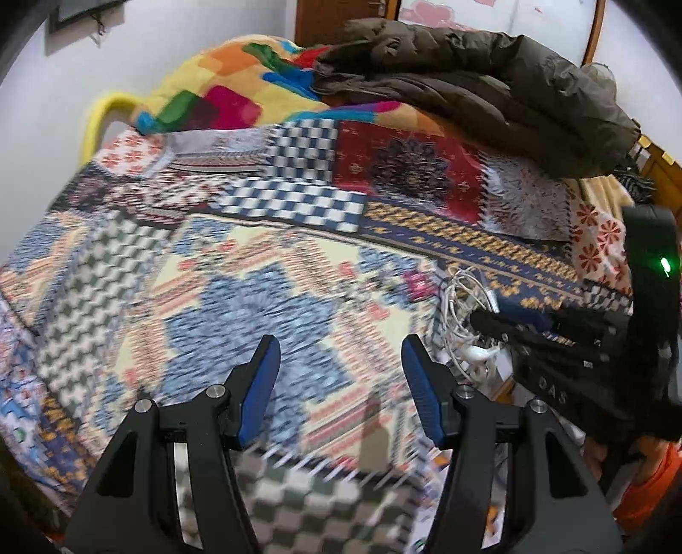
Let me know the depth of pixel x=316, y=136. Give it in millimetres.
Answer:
314 mm
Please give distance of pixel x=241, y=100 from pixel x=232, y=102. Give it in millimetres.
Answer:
18 mm
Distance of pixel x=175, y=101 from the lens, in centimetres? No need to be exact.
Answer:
37 cm
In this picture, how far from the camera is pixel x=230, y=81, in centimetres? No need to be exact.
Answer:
37 cm
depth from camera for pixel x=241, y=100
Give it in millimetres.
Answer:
375 mm
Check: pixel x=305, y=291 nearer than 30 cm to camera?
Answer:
yes
